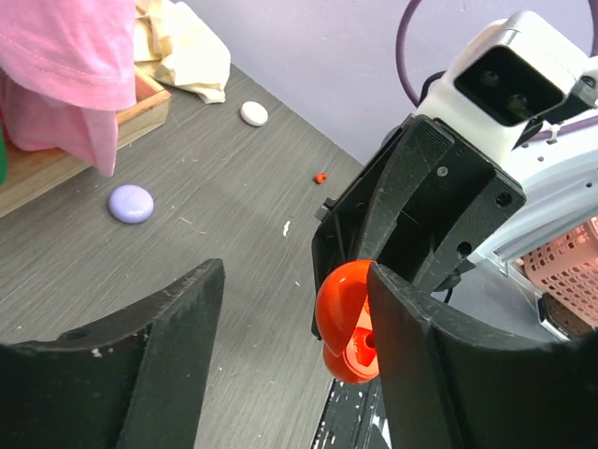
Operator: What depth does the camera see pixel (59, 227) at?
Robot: Approximately 387 mm
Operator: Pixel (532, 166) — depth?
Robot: Approximately 324 mm
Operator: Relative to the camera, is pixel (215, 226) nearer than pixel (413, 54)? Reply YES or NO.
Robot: YES
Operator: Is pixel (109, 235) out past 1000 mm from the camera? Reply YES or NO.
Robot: NO
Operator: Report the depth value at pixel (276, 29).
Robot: Approximately 703 mm
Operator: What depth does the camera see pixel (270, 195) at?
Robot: Approximately 573 mm
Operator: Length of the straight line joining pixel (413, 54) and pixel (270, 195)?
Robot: Approximately 363 mm
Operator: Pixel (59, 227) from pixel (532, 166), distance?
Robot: Approximately 471 mm
